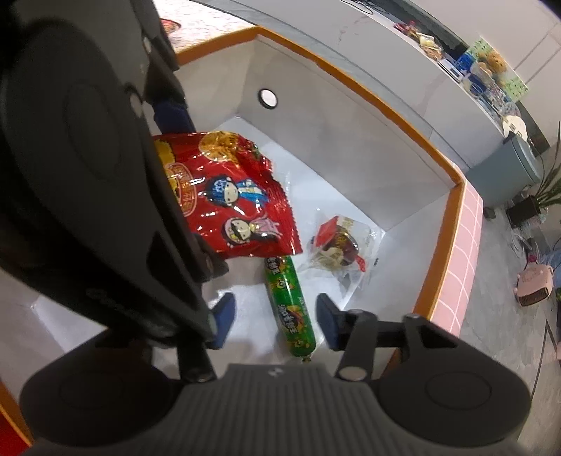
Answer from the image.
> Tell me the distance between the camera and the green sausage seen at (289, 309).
0.186m
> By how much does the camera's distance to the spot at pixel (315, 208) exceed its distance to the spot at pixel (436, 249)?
0.103m
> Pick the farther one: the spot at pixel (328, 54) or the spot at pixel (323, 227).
the spot at pixel (328, 54)
